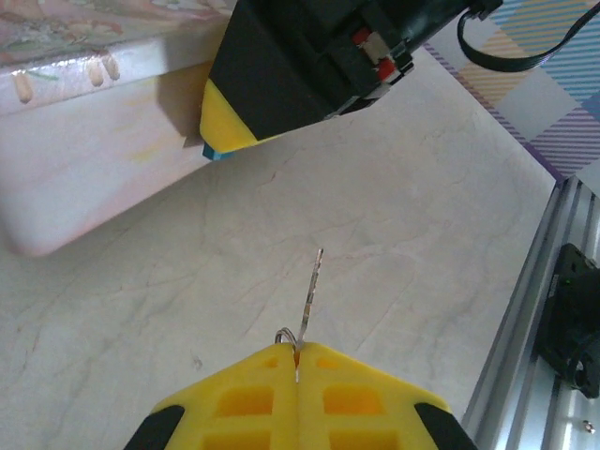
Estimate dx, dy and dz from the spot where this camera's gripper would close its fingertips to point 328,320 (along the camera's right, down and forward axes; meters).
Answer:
(0.023, 0.032, 0.169)

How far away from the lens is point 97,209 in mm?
170

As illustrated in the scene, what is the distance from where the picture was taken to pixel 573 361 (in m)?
0.344

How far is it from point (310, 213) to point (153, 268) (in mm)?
133

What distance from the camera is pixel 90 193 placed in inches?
6.35

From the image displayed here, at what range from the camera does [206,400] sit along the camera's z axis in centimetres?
6.6

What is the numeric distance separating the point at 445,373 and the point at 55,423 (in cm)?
25.8

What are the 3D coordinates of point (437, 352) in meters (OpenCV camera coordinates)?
(0.114, 0.100, 0.292)

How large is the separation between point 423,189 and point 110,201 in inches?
12.50

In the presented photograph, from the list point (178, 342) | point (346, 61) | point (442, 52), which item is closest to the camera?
point (346, 61)

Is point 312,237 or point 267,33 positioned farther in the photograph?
point 312,237

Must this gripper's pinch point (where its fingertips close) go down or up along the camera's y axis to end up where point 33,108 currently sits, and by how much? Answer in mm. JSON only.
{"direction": "up", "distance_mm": 74}

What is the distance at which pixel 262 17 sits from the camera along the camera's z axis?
0.143 m

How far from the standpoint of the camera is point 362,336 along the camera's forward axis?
26.8 centimetres

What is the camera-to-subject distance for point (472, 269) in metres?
0.363

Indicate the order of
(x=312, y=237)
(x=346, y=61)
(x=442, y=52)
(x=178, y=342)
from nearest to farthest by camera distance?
(x=346, y=61), (x=178, y=342), (x=312, y=237), (x=442, y=52)

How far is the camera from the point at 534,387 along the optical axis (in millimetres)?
321

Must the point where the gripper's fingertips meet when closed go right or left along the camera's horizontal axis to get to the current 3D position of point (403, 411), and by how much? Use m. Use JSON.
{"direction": "right", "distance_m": 0.018}

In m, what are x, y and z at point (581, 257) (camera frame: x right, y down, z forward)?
(0.362, 0.039, 0.459)

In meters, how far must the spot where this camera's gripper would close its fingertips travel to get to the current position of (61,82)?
0.118

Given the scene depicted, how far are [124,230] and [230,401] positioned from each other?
186 mm

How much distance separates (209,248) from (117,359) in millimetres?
86

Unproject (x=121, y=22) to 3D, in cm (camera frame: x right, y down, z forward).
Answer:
(-7.0, -8.2, 14.7)

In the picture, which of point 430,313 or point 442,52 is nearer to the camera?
point 430,313

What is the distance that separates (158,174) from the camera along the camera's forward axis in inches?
7.59

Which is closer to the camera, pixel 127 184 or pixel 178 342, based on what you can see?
pixel 127 184

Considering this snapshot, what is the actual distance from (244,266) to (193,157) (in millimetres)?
83
